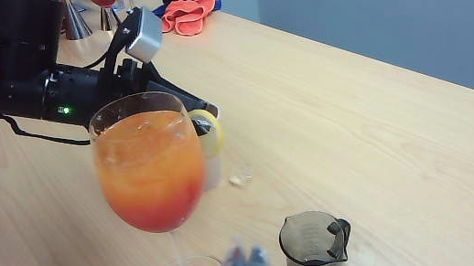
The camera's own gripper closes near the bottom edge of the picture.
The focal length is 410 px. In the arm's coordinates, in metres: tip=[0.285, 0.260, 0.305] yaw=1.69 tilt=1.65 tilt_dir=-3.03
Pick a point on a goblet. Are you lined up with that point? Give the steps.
Goblet: at (151, 172)
Spot straight below the gripper: below the image
Gap right in the image ≈ -0.089 m
Gap up in the image ≈ 0.155 m
Image right, in the arm's axes = (cos(yaw), sin(yaw)) = (cos(1.69), sin(1.69)) = (-0.119, 0.993)
Image up, in the arm's axes = (-sin(yaw), cos(yaw)) = (-0.993, -0.119)
Move = gap right × image right + gap up × image up = -0.089 × (-0.119, 0.993) + 0.155 × (-0.993, -0.119) = (-0.143, -0.107) m
Target = tip + move = (0.285, 0.260) + (-0.143, -0.107) = (0.142, 0.153) m
Distance to move = √((-0.143)² + (-0.107)²) = 0.179 m
Lined up (within 0.02 m)? 0.179 ≥ 0.02, so no
